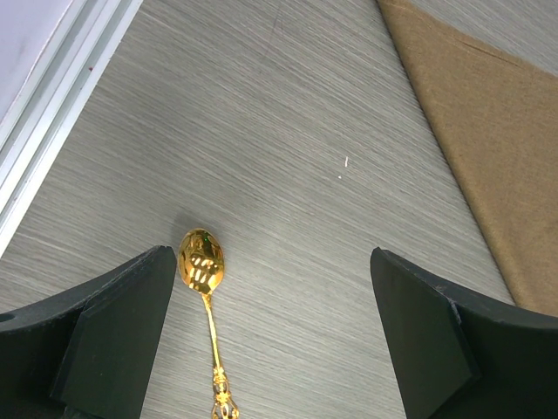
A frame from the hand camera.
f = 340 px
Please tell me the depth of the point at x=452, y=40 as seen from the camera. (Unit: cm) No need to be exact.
38 centimeters, roughly.
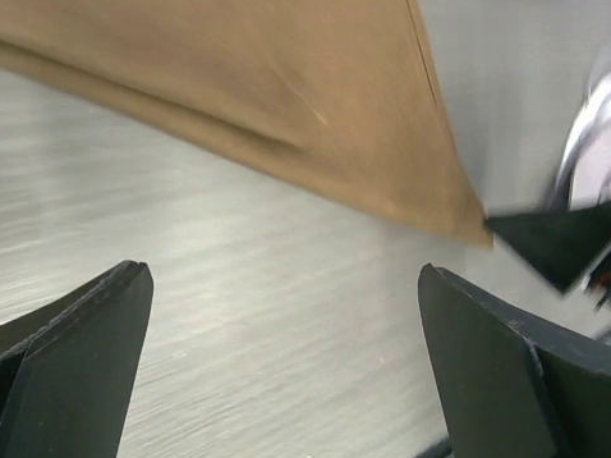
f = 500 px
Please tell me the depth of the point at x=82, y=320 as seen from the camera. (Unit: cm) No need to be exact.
10 centimeters, roughly.
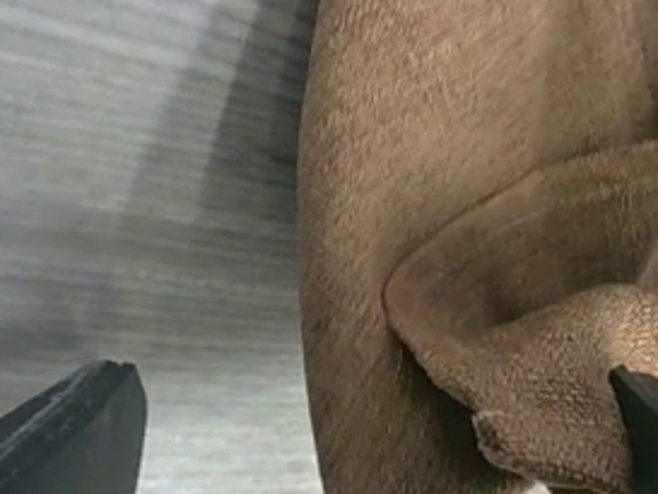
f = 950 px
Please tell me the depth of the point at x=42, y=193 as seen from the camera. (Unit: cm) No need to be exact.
15 centimeters, roughly.
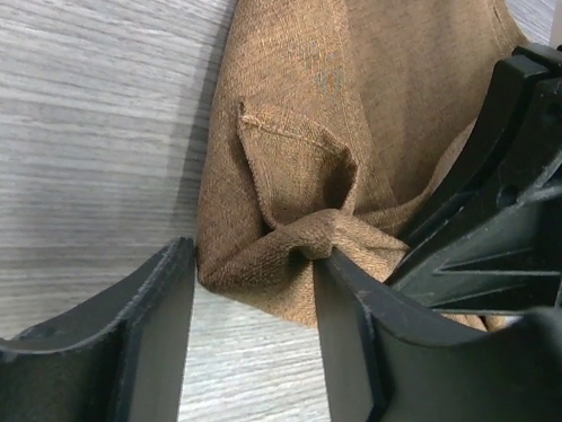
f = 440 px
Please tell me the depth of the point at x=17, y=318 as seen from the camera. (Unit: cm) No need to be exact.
13 centimeters, roughly.
